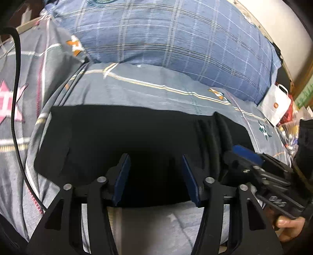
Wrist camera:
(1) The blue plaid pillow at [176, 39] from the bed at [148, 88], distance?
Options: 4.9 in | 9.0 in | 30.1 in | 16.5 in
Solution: 9.0 in
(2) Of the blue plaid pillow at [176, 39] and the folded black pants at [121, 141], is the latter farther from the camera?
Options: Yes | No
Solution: No
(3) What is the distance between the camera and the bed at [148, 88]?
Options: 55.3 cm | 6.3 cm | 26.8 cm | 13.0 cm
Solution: 26.8 cm
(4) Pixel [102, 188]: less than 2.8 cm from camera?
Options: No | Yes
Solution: No
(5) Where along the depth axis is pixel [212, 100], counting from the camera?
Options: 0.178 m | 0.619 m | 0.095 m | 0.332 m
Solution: 0.332 m
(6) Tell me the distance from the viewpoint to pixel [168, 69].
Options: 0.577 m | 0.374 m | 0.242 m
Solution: 0.374 m
